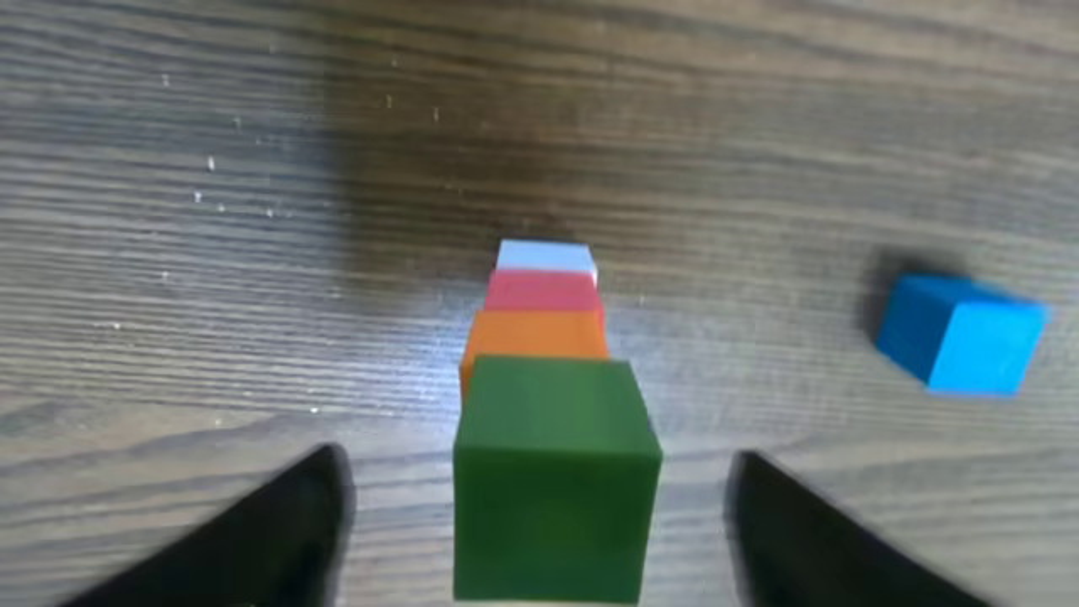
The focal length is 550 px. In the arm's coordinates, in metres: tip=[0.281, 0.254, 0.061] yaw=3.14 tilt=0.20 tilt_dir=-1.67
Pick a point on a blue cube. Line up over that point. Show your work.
Blue cube: at (961, 331)
Going straight down, the gripper lands at: (538, 478)
Error right in the picture ≈ 0.115 m
Error up in the picture ≈ 0.011 m
Picture right, in the arm's axes = (cos(yaw), sin(yaw)) = (cos(3.14), sin(3.14)) = (-1.000, 0.002)
Picture up, in the arm's axes = (-sin(yaw), cos(yaw)) = (-0.002, -1.000)
Move = error right × picture right + error up × picture up = 0.115 × (-1.000, 0.002) + 0.011 × (-0.002, -1.000) = (-0.115, -0.011) m
New position = tip + move = (0.281, 0.254) + (-0.115, -0.011) = (0.166, 0.243) m
Length of the move = √((-0.115)² + (-0.011)²) = 0.116 m
Lined up to begin with (within 0.02 m)? 0.116 ≥ 0.02, so no
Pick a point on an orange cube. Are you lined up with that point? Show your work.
Orange cube: at (511, 334)
Going straight down, the gripper lands at: (538, 478)
Error right in the picture ≈ -0.005 m
Error up in the picture ≈ 0.025 m
Picture right, in the arm's axes = (cos(yaw), sin(yaw)) = (cos(3.14), sin(3.14)) = (-1.000, 0.002)
Picture up, in the arm's axes = (-sin(yaw), cos(yaw)) = (-0.002, -1.000)
Move = error right × picture right + error up × picture up = -0.005 × (-1.000, 0.002) + 0.025 × (-0.002, -1.000) = (0.005, -0.025) m
New position = tip + move = (0.281, 0.254) + (0.005, -0.025) = (0.286, 0.229) m
Length of the move = √(0.005² + (-0.025)²) = 0.025 m
Lined up (within 0.02 m)? 0.025 ≥ 0.02, so no
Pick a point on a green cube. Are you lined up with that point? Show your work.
Green cube: at (557, 447)
Going straight down, the gripper lands at: (538, 478)
Error right in the picture ≈ 0.002 m
Error up in the picture ≈ 0.022 m
Picture right, in the arm's axes = (cos(yaw), sin(yaw)) = (cos(3.14), sin(3.14)) = (-1.000, 0.002)
Picture up, in the arm's axes = (-sin(yaw), cos(yaw)) = (-0.002, -1.000)
Move = error right × picture right + error up × picture up = 0.002 × (-1.000, 0.002) + 0.022 × (-0.002, -1.000) = (-0.002, -0.022) m
New position = tip + move = (0.281, 0.254) + (-0.002, -0.022) = (0.279, 0.232) m
Length of the move = √((-0.002)² + (-0.022)²) = 0.022 m
Lined up (within 0.02 m)? 0.022 ≥ 0.02, so no
